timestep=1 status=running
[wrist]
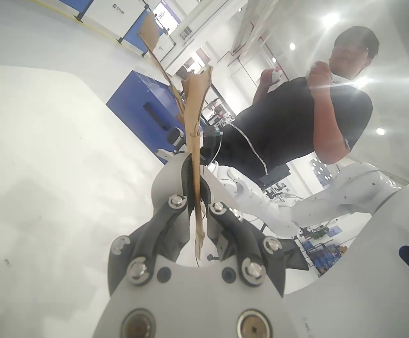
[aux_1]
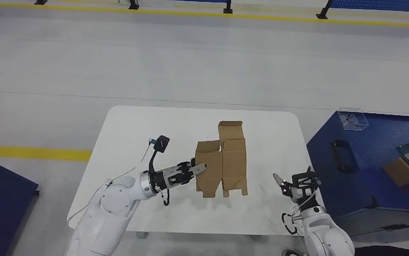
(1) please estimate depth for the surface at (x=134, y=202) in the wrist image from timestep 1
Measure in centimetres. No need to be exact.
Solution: 42
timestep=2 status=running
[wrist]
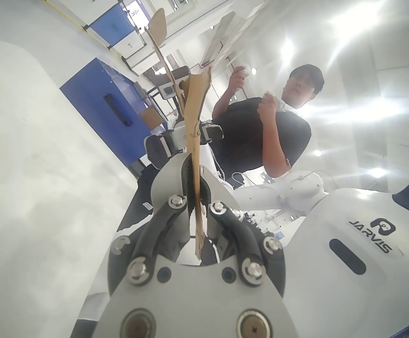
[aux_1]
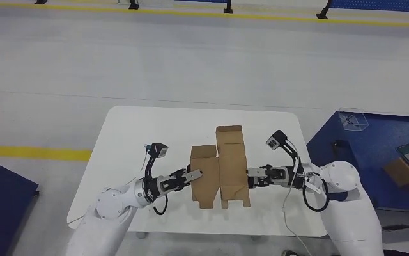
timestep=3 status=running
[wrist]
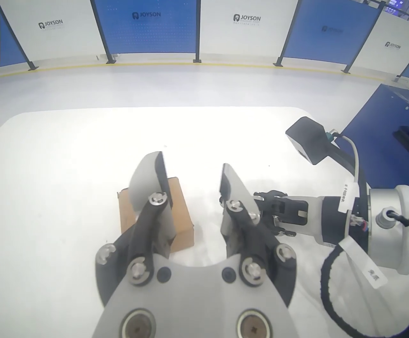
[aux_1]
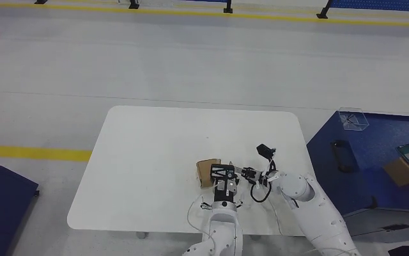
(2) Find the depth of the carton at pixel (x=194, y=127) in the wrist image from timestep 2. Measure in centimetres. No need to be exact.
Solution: 11
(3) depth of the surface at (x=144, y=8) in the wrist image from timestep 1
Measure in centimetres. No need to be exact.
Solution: 332
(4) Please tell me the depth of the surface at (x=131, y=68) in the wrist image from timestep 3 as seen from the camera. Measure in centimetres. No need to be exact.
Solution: 245
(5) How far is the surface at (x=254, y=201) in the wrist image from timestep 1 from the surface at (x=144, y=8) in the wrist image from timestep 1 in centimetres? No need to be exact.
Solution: 502
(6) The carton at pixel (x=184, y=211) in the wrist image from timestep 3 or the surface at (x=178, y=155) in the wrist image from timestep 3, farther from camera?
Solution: surface at (x=178, y=155) in the wrist image from timestep 3
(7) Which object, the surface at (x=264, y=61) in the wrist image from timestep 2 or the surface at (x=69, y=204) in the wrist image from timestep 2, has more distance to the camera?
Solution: surface at (x=264, y=61) in the wrist image from timestep 2
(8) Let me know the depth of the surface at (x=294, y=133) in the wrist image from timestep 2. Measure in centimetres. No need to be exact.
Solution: 87
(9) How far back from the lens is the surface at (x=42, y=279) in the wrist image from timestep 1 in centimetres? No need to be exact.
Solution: 20
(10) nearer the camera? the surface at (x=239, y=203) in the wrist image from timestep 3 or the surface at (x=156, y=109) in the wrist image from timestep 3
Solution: surface at (x=239, y=203) in the wrist image from timestep 3
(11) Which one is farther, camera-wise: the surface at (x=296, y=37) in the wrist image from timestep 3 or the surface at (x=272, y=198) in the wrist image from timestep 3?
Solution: surface at (x=296, y=37) in the wrist image from timestep 3
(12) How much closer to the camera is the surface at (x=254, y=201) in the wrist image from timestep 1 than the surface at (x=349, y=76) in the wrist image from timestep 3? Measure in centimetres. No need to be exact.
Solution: 214
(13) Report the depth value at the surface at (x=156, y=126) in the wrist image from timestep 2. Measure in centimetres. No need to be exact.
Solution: 76
